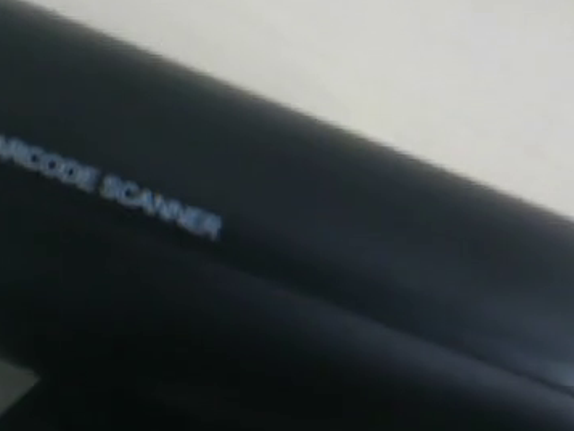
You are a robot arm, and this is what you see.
Point (481, 206) appears at a camera distance of 8.8 cm.
The scanner located at (180, 264) is at a depth of 7.8 cm.
Point (487, 380) has a depth from the camera of 8.1 cm.
